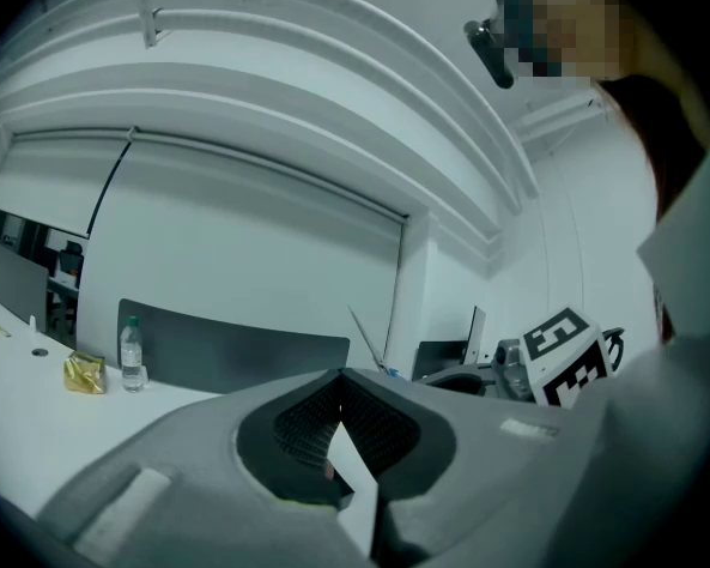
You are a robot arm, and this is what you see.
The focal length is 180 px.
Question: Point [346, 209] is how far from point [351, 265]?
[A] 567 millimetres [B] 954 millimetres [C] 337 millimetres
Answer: C

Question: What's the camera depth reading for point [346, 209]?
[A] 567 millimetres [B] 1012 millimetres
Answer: B

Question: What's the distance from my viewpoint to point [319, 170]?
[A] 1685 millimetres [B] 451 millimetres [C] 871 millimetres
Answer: C

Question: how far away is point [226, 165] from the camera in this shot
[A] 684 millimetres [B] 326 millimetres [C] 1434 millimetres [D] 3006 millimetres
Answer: A

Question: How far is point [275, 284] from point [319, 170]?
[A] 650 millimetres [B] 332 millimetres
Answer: A

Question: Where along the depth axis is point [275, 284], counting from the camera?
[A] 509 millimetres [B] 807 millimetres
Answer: B

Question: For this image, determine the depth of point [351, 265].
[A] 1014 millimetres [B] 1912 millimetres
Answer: A

